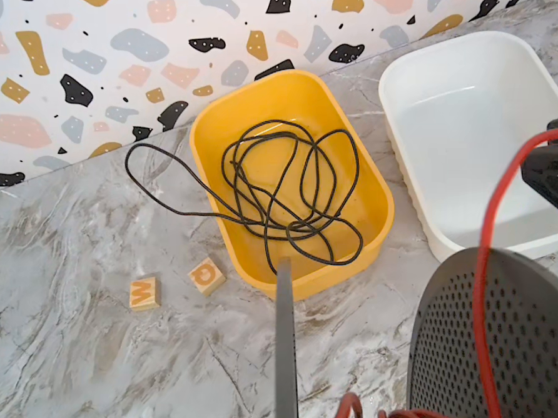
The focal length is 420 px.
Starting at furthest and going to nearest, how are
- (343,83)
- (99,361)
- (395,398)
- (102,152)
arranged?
(102,152)
(343,83)
(99,361)
(395,398)

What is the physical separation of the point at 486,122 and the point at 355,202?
0.582ft

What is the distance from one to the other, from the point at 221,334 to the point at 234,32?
1.113 ft

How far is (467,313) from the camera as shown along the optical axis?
0.13 meters

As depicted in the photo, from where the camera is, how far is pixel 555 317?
0.09m

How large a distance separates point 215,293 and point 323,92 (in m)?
0.24

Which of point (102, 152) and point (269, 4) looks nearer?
point (269, 4)

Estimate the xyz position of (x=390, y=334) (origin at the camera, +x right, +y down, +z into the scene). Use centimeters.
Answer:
(11.0, 11.7, 39.6)

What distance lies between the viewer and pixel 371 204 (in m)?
0.44

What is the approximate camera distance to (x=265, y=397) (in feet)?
1.28

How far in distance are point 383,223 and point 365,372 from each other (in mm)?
136

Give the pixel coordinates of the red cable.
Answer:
(478, 306)

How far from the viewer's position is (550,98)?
428 mm

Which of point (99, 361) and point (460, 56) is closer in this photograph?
point (99, 361)

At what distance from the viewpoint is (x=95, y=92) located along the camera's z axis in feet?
1.84

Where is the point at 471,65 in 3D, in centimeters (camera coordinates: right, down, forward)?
(22.1, -14.9, 50.0)

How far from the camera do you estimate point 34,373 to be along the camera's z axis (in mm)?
455

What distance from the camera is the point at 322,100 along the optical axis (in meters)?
0.50
